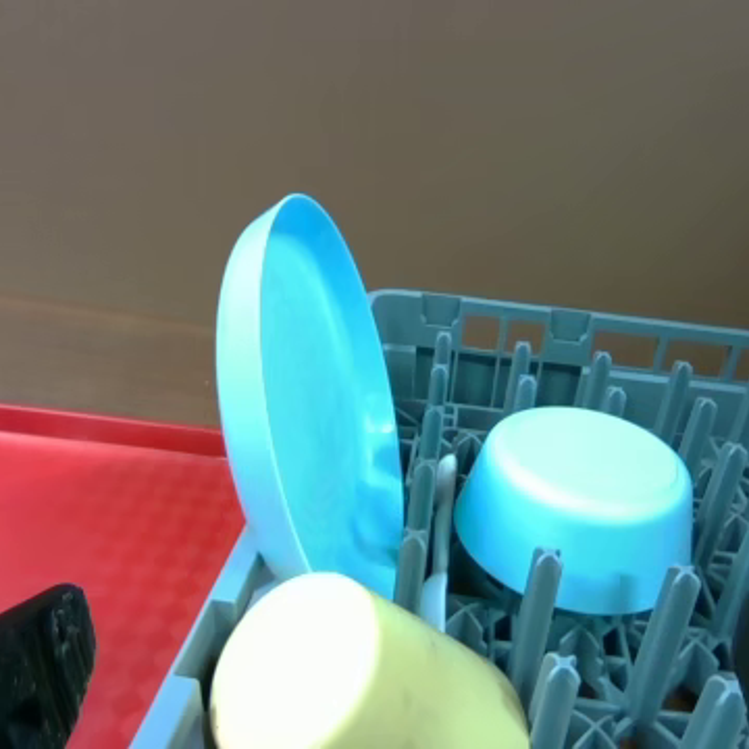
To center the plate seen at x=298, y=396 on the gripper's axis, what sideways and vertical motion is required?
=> left: 52 mm, down: 63 mm
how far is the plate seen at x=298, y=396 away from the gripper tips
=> 213 mm
